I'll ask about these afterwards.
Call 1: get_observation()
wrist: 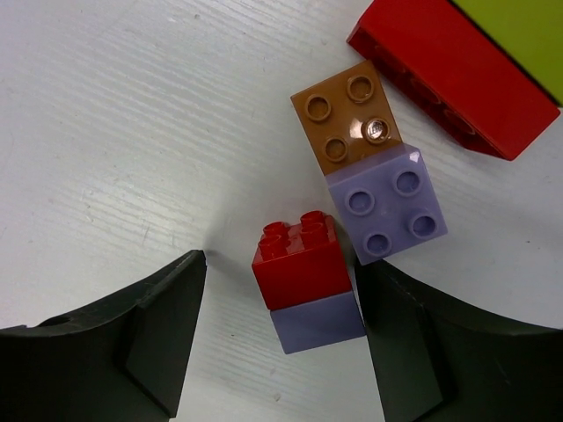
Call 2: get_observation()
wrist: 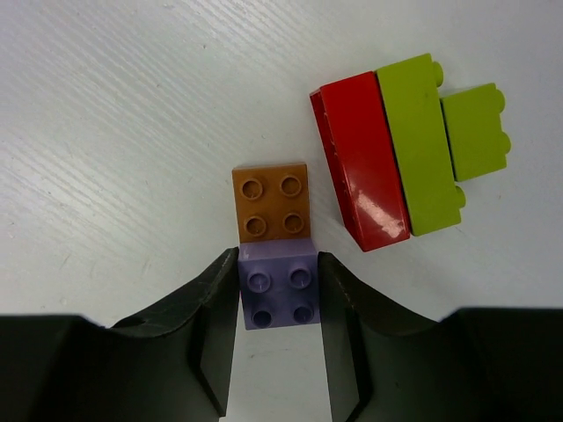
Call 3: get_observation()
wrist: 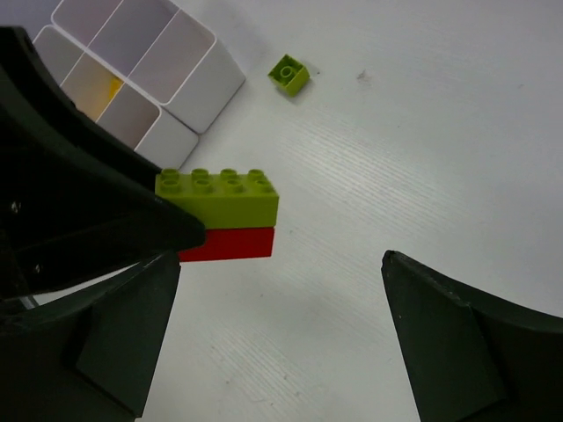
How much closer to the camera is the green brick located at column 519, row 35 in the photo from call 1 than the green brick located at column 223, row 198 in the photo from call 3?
8.1cm.
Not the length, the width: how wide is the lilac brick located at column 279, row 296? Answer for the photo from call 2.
3.0cm.
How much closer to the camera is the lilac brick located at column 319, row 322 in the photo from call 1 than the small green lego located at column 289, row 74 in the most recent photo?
24.5cm.
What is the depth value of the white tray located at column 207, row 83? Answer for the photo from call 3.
37.5cm.
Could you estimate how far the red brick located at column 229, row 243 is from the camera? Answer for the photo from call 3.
18.9cm.
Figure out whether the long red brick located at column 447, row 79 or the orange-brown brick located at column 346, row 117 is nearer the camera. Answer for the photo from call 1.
The long red brick.
